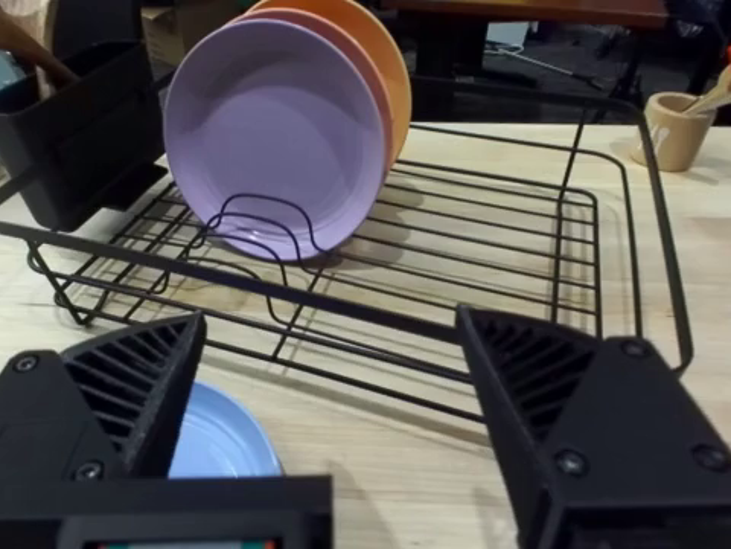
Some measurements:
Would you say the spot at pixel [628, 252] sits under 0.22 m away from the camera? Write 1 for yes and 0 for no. 0
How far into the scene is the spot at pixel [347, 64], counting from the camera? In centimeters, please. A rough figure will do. Around 37 cm.
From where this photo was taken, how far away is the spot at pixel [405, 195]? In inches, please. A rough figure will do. Around 21 in.
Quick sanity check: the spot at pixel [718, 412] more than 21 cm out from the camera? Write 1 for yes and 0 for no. 1
